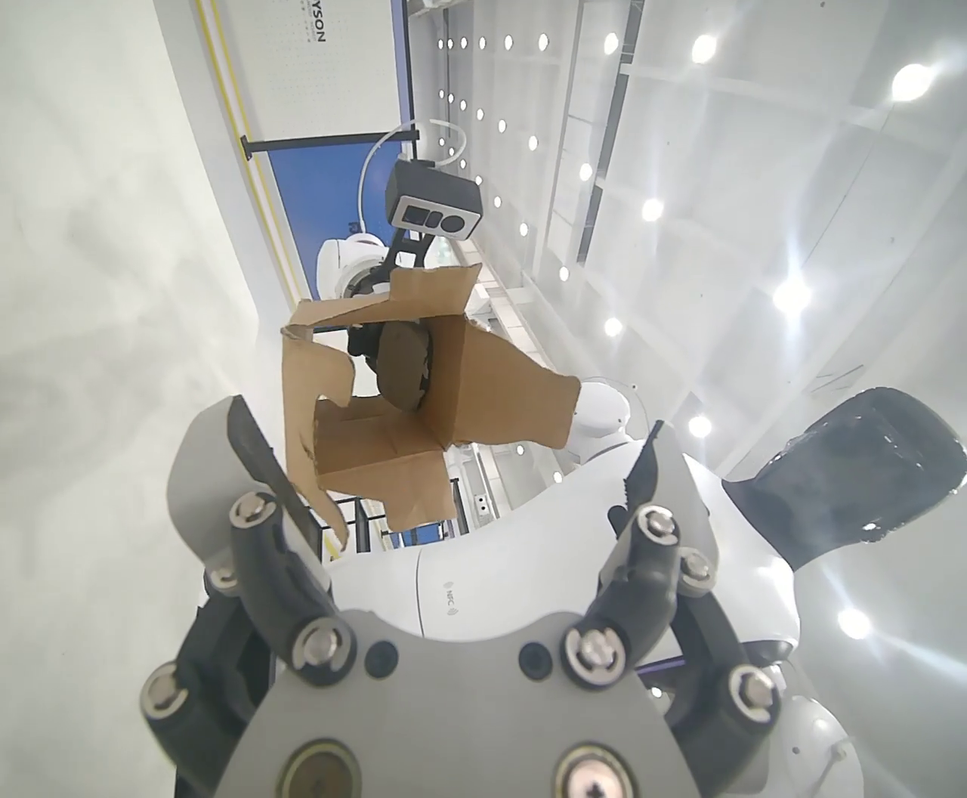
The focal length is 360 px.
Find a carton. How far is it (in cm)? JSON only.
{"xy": [350, 444], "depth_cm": 19.9}
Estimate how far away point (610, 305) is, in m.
5.225
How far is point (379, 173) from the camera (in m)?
2.631
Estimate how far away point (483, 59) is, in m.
6.057
